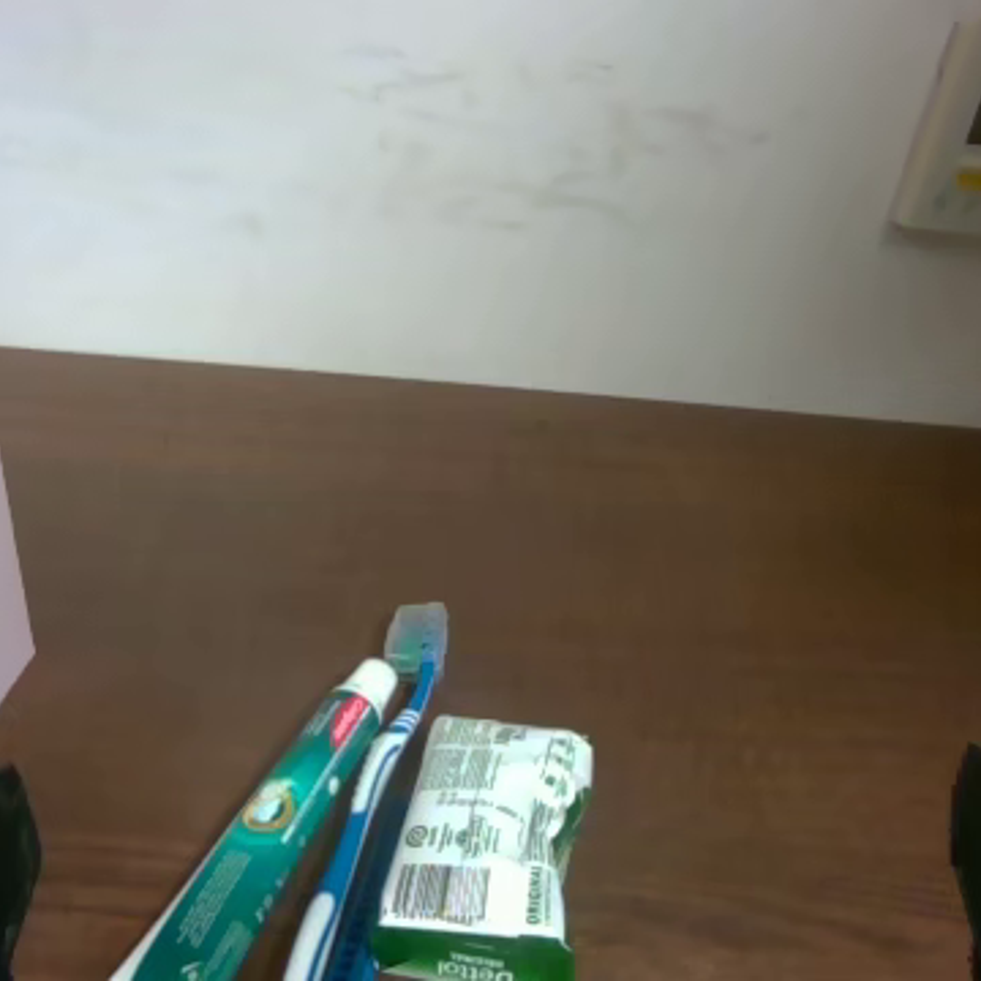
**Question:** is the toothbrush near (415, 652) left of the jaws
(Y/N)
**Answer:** Y

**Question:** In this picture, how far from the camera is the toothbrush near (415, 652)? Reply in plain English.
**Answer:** It's about 0.352 m away.

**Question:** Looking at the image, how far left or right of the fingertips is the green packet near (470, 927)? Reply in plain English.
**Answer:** It's 0.003 m to the right.

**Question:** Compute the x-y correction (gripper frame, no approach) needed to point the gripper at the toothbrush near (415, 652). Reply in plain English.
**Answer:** It's 0.018 m to the left and 0.135 m down.

